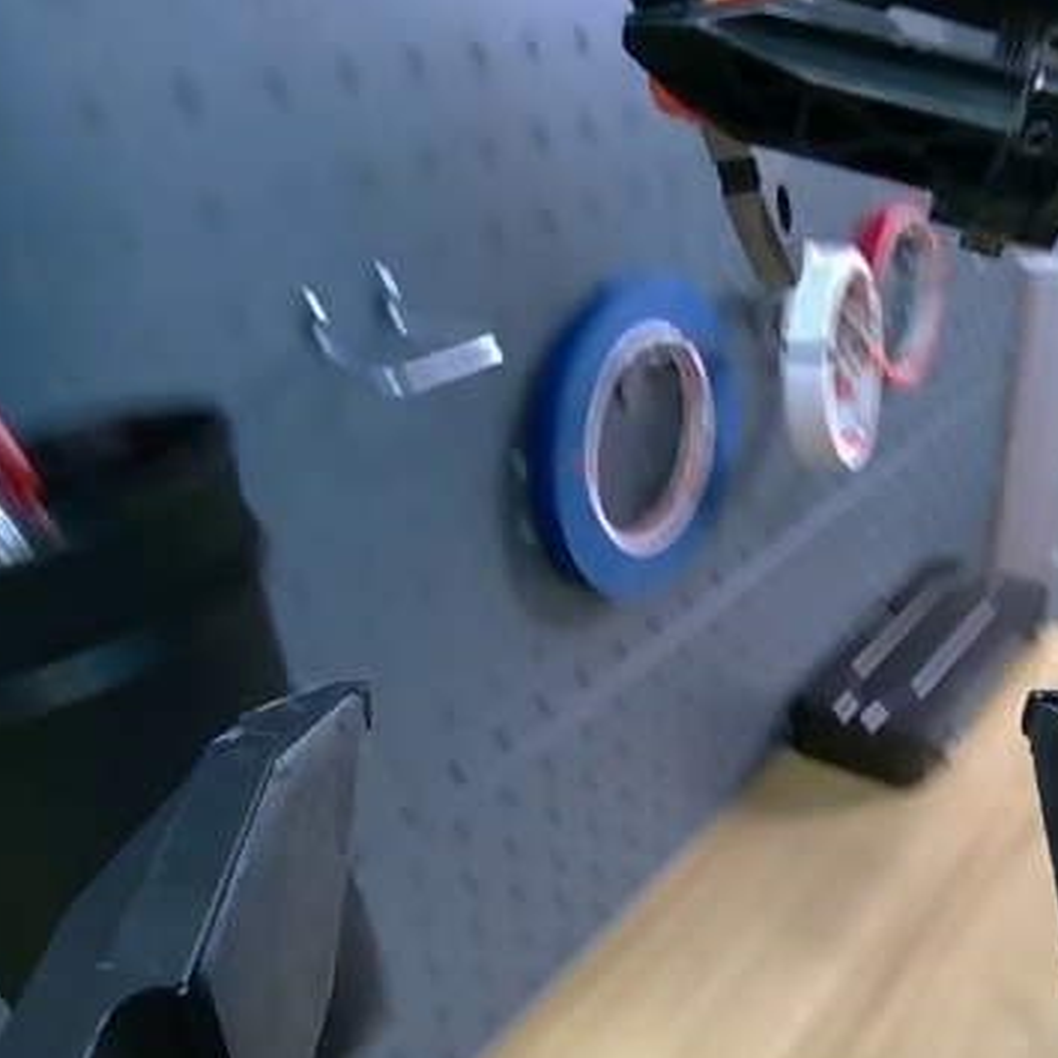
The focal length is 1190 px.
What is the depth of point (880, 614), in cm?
70.1
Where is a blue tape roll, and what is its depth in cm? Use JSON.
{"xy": [578, 542], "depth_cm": 41.4}
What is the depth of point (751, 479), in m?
0.534
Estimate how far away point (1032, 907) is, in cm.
53.1
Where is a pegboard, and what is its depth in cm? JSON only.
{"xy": [106, 147], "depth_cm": 25.6}
